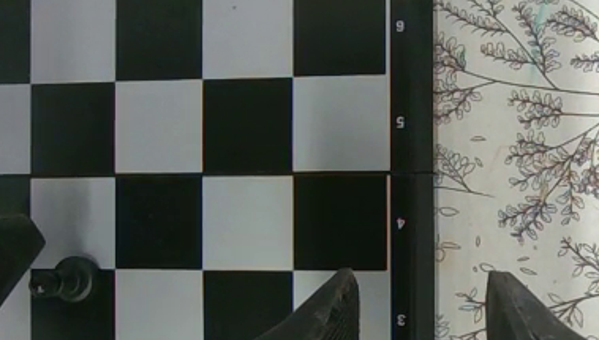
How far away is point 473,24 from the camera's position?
0.236 meters

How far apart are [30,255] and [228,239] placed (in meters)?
0.059

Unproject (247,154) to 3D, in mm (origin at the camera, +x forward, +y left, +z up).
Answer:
(239, 16, 5)

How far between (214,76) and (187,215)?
0.048m

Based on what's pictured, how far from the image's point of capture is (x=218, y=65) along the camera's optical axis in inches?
9.58

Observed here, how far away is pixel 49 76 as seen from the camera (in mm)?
261

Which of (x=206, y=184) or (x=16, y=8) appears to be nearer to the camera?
(x=206, y=184)

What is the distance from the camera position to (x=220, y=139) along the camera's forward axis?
0.793 feet

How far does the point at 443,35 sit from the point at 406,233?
0.236 feet

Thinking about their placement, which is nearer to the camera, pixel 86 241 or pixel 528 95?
pixel 528 95

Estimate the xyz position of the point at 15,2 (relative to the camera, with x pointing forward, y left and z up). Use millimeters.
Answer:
(266, 98, 59)

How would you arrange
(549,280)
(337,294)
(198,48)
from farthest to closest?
(198,48), (549,280), (337,294)

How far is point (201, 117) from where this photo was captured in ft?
0.800

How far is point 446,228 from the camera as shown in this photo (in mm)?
234

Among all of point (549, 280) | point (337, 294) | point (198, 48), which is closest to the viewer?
point (337, 294)

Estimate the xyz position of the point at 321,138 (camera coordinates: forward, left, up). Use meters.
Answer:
(0.232, -0.008, 0.010)

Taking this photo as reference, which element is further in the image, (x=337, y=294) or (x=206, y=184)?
(x=206, y=184)

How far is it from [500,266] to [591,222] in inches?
1.38

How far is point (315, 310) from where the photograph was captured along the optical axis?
11.7cm

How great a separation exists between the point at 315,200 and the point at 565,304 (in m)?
0.093

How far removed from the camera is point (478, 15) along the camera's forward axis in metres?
0.236

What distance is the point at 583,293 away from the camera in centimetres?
22.0

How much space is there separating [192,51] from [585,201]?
0.144m
